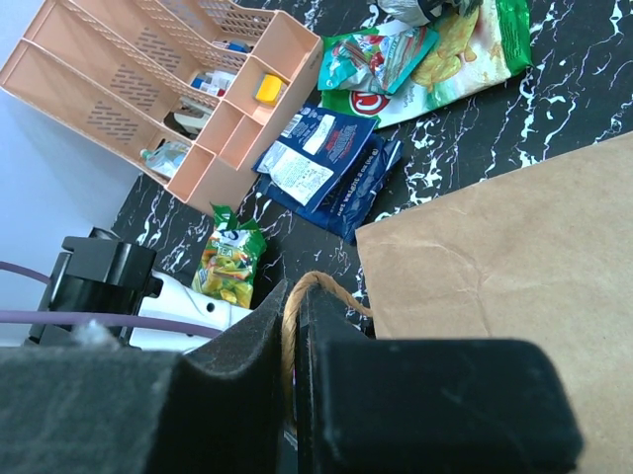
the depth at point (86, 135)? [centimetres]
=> 65.0 centimetres
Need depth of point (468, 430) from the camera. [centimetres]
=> 3.0 centimetres
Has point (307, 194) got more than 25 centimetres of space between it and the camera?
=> Yes
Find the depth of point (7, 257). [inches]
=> 28.5 inches
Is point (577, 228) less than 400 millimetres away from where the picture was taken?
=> Yes
